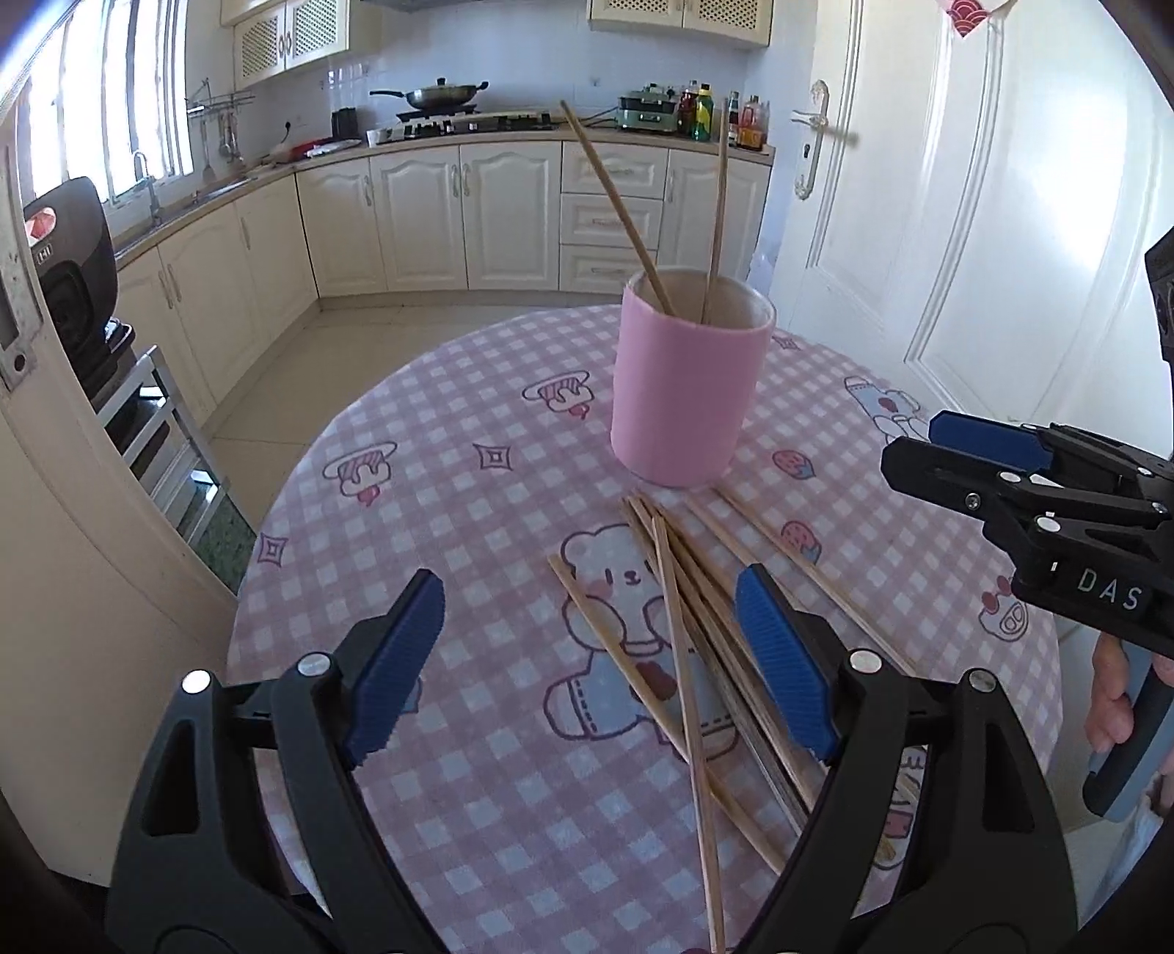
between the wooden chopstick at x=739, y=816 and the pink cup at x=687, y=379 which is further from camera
the pink cup
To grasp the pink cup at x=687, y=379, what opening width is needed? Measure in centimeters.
7.6 centimeters
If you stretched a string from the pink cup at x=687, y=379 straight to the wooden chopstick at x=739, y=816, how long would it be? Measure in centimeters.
20.5 centimeters
